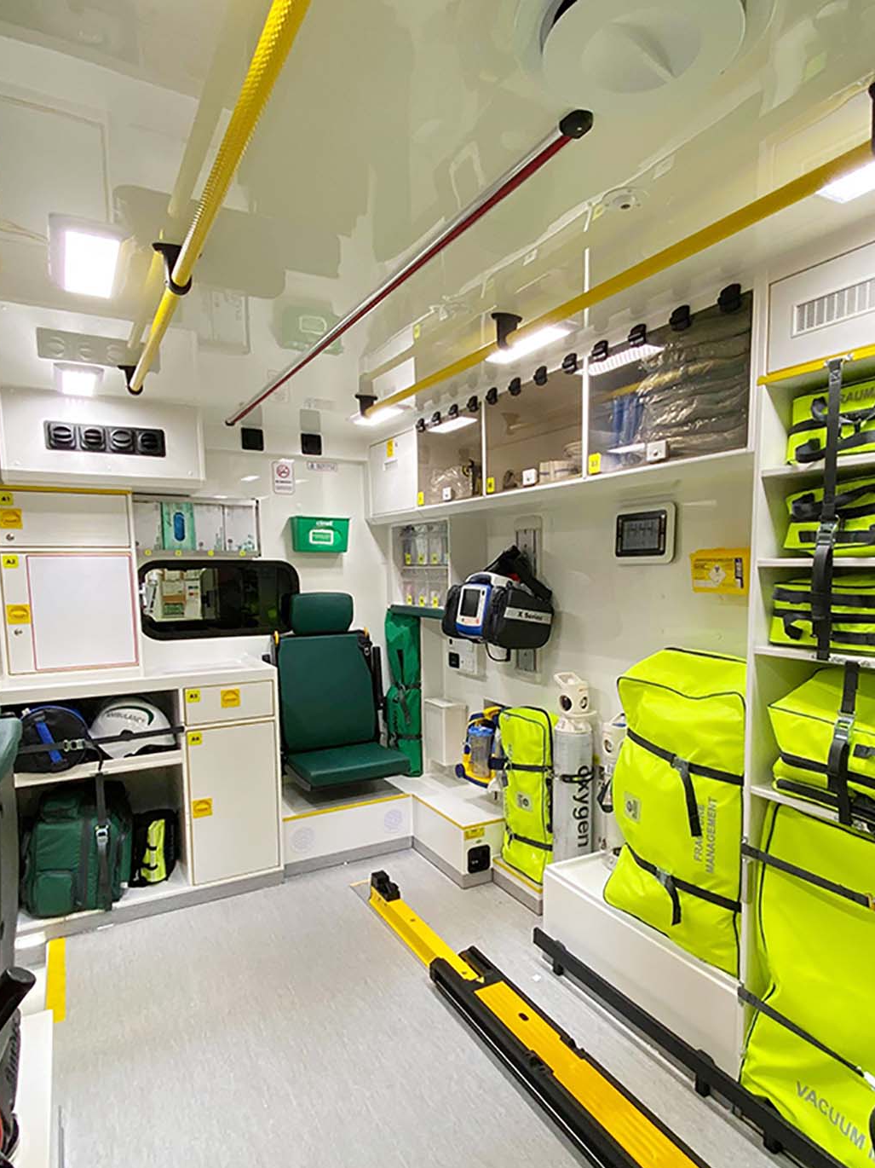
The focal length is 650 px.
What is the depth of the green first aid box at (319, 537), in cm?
426.8
